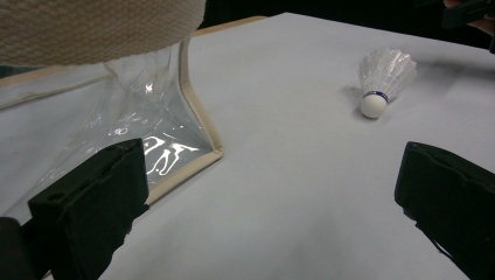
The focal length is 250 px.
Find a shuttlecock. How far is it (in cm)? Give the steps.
Location: (387, 76)
Edges: (361, 62), (398, 94)
Size in pixels = sqrt((398 - 361)**2 + (94 - 62)**2) = 49 px
True size ~ 5.7 cm
Distance from the camera = focal length * true size / size in pixels = 250 * 5.7 / 49 = 29.1 cm
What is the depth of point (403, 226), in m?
0.173
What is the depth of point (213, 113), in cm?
28.2
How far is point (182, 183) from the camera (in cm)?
19.9
